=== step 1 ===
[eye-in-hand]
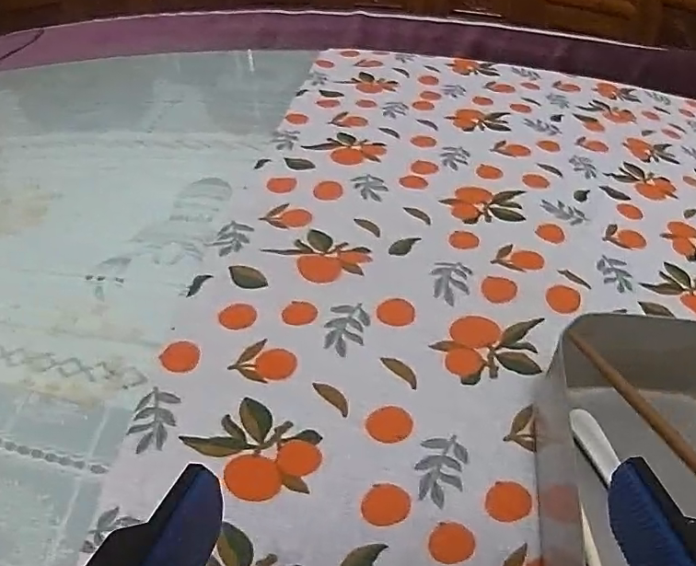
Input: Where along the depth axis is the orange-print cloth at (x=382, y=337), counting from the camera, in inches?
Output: The distance from the camera to the orange-print cloth at (x=382, y=337) is 11.9 inches.
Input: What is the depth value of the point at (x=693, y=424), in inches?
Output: The distance from the camera to the point at (x=693, y=424) is 9.7 inches.
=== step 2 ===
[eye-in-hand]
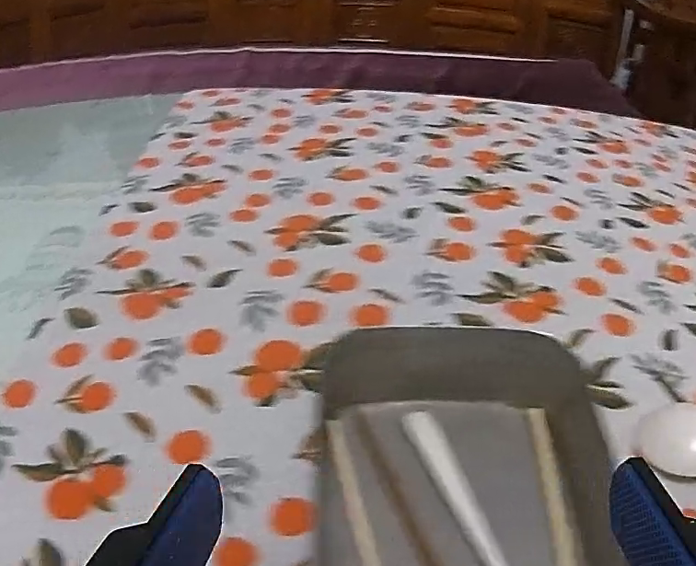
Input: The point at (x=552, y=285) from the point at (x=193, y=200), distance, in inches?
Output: A string stretched from the point at (x=552, y=285) to the point at (x=193, y=200) would measure 11.3 inches.
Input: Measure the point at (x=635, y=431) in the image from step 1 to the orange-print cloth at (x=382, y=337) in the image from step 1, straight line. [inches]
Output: The segment joining the point at (x=635, y=431) in the image from step 1 and the orange-print cloth at (x=382, y=337) in the image from step 1 has a length of 5.6 inches.
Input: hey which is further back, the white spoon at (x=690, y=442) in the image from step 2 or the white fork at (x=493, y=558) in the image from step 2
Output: Comparing the white spoon at (x=690, y=442) in the image from step 2 with the white fork at (x=493, y=558) in the image from step 2, the object at greater depth is the white spoon.
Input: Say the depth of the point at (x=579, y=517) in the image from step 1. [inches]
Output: The distance between the lens and the point at (x=579, y=517) in the image from step 1 is 6.6 inches.
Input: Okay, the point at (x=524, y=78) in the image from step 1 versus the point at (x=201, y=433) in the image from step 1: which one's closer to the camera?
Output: In the depth comparison of the point at (x=524, y=78) in the image from step 1 and the point at (x=201, y=433) in the image from step 1, the closer one is the point at (x=201, y=433) in the image from step 1.
